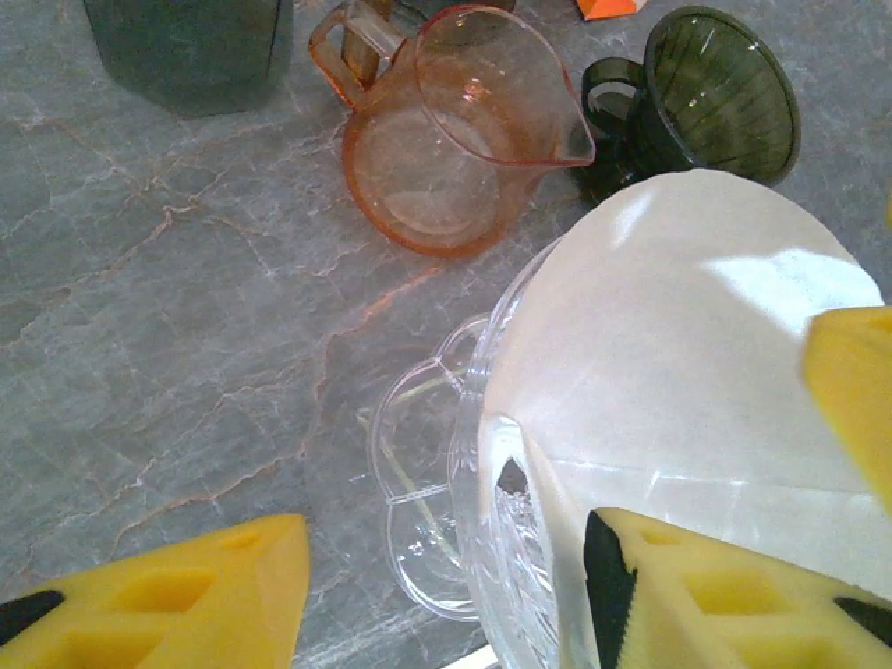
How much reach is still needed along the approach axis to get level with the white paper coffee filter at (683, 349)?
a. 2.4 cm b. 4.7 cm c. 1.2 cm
b

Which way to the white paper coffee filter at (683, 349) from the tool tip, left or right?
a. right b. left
a

